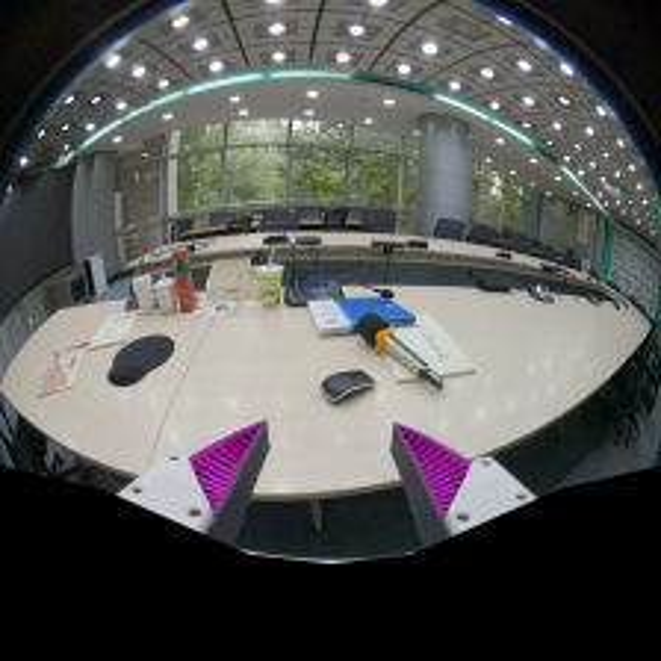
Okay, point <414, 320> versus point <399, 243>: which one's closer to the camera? Point <414, 320>, it seems.
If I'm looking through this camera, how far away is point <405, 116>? About 3.38 m.
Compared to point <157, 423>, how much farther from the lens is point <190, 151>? Close to 3.45 m.
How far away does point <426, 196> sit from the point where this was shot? The camera is 3.78 m from point <426, 196>.
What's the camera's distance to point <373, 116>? The depth is 3.60 m.
